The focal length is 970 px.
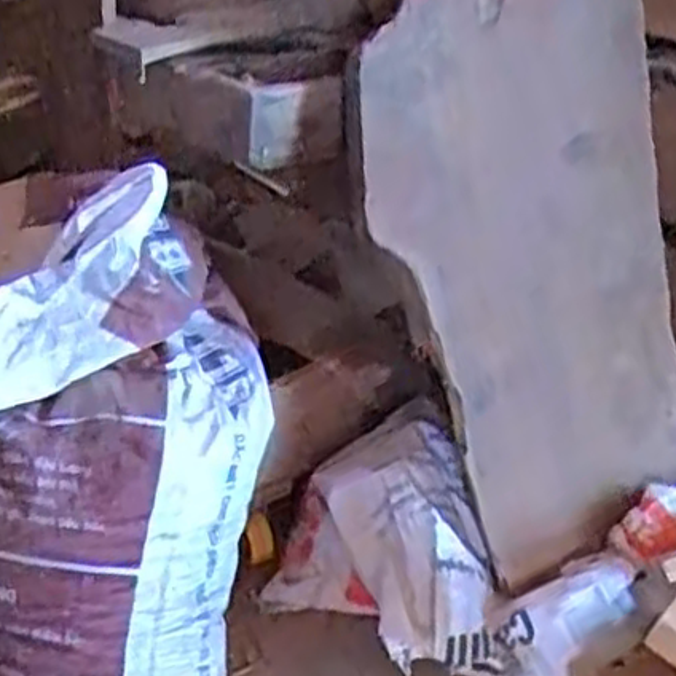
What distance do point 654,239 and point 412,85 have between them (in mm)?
284

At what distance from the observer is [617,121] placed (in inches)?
34.94

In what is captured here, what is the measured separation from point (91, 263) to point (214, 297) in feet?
0.524

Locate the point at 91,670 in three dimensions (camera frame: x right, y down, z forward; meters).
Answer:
(-0.209, 0.283, 0.801)

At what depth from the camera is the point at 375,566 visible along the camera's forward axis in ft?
3.042

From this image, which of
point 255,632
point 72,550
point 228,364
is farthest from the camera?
point 255,632

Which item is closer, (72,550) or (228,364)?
(72,550)

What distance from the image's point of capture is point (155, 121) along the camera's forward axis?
0.941m

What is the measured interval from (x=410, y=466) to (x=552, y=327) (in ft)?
0.610

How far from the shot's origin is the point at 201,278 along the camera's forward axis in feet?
2.974

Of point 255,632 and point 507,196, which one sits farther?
point 255,632

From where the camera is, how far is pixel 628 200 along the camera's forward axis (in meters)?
0.905

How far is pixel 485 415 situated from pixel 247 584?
1.081 ft

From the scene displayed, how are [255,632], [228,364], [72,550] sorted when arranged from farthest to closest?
[255,632], [228,364], [72,550]

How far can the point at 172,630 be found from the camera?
32.61 inches

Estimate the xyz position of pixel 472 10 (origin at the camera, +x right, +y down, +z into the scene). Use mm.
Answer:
(107, -262, 803)

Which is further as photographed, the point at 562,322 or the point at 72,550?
the point at 562,322

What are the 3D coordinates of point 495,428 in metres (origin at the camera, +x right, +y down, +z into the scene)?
(0.143, 0.083, 0.901)

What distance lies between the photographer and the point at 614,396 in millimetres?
929

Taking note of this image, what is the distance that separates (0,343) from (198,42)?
12.20 inches

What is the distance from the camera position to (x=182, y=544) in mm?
822

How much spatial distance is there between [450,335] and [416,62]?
0.759 feet

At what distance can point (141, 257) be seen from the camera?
30.97 inches
